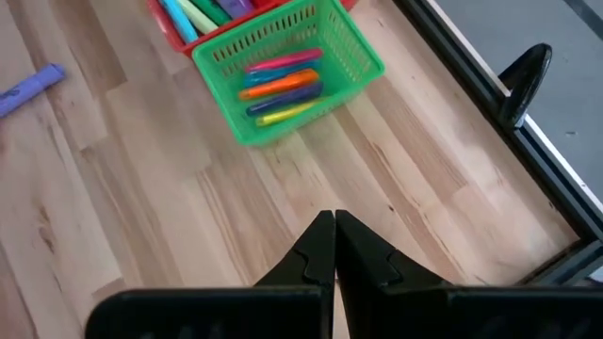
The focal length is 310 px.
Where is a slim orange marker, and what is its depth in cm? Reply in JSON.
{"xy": [302, 78], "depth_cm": 33.0}
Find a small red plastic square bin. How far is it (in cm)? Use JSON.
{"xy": [164, 22], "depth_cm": 31.1}
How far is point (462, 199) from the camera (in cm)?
31.1
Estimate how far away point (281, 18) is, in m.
0.308
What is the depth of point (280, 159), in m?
0.323
